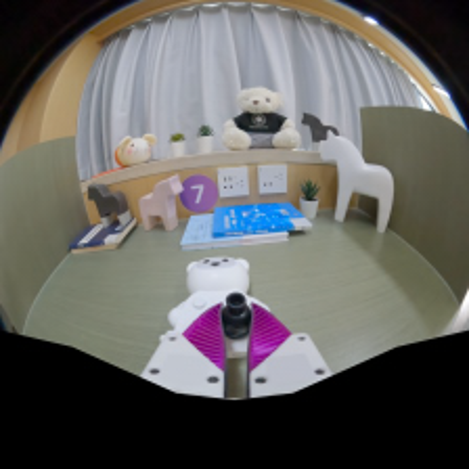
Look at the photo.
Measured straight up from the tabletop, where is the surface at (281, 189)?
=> 7.6 centimetres
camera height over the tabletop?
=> 21.2 centimetres
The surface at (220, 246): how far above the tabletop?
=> 0.0 centimetres
